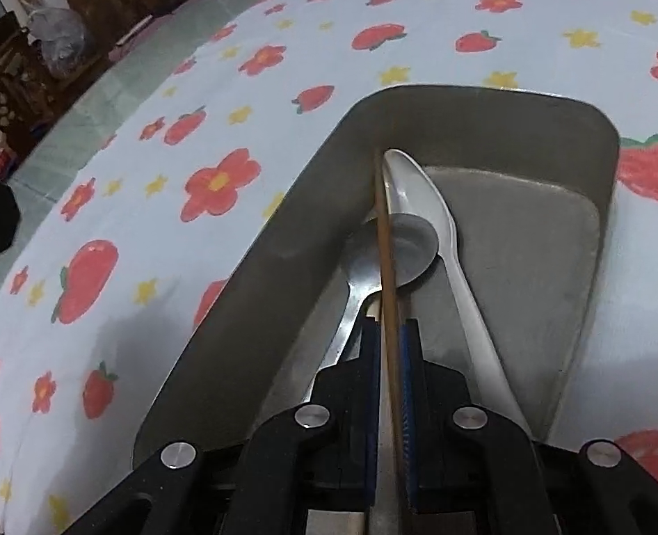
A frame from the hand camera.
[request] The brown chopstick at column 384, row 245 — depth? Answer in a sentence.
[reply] In camera coordinates, the brown chopstick at column 384, row 245 has a depth of 19.0 centimeters.
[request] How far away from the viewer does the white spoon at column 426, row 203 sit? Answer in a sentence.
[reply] The camera is separated from the white spoon at column 426, row 203 by 19.7 centimeters.
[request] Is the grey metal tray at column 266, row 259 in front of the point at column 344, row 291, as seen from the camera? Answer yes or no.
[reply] Yes.
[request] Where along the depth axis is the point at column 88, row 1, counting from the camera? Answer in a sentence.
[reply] The camera depth at the point at column 88, row 1 is 133.0 centimeters.
